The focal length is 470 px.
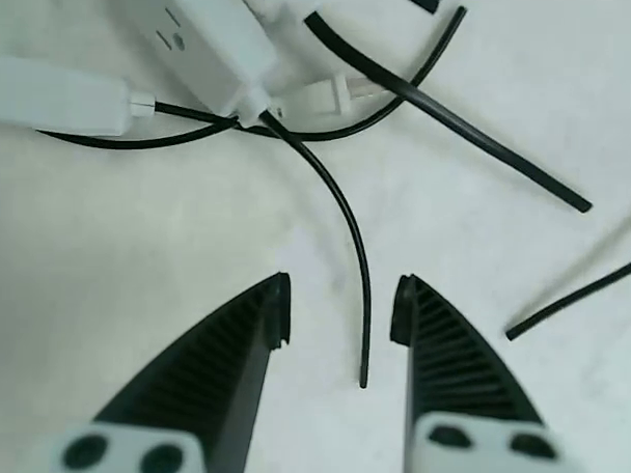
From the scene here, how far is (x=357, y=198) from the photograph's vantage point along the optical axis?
0.188 m

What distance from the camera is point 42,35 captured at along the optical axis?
0.557 feet

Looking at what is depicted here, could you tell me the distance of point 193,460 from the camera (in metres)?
0.072

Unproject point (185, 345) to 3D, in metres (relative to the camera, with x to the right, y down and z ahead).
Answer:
(-0.028, 0.024, 0.103)

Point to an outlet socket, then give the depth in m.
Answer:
(206, 30), 0.142 m

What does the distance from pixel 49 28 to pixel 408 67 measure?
131 mm

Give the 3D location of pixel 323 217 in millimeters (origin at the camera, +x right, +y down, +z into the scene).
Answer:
(3, -8, 189)

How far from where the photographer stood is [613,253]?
7.78 inches

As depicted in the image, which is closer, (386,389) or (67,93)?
(67,93)

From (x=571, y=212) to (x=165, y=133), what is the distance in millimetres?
165

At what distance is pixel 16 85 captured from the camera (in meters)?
0.143

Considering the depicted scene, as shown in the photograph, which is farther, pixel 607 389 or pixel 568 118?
pixel 607 389

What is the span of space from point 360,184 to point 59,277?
127mm

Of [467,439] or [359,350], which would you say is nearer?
[467,439]

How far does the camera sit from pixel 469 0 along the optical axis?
0.171m

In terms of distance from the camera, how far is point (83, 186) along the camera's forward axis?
0.183 meters

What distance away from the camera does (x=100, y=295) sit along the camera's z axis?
0.195 metres

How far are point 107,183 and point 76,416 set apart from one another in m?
0.105
